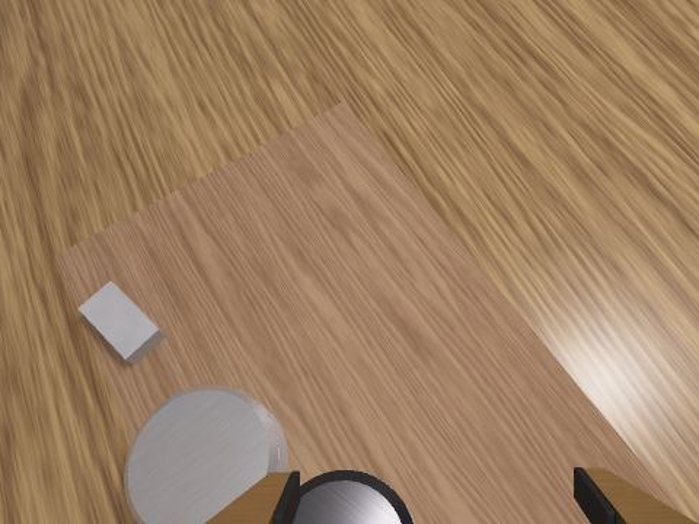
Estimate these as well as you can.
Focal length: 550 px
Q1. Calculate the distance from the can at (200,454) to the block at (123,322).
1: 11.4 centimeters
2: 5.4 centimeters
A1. 1: 11.4 centimeters

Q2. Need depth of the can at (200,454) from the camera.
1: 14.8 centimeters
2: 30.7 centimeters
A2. 2: 30.7 centimeters

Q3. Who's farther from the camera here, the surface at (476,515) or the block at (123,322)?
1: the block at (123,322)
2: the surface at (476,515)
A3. 1: the block at (123,322)

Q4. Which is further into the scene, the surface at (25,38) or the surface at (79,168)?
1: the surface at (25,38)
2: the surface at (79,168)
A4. 1: the surface at (25,38)

